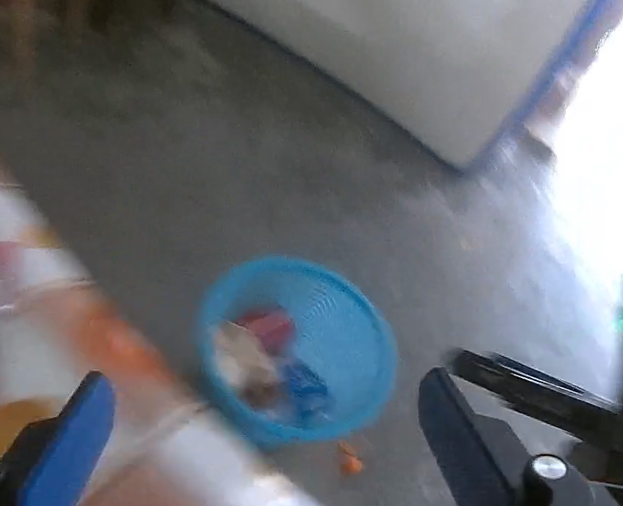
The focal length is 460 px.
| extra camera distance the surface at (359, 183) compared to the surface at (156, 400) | 92.8 cm |
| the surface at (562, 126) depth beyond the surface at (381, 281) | 101.8 cm |
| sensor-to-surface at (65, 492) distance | 7.5 cm |
